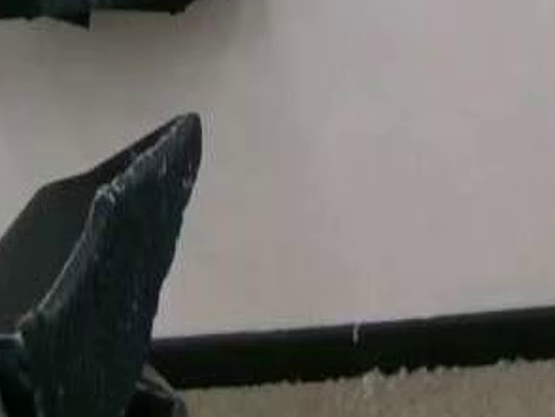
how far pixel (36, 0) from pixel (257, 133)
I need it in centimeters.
It comes to 21.2 cm.
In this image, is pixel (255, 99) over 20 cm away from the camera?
Yes.
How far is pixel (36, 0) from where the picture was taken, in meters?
0.483 m.
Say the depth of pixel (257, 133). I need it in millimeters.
It's about 610 mm away.
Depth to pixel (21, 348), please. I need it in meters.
Pixel (21, 348) sits about 0.074 m away.
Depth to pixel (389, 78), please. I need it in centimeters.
It's roughly 57.1 cm from the lens.
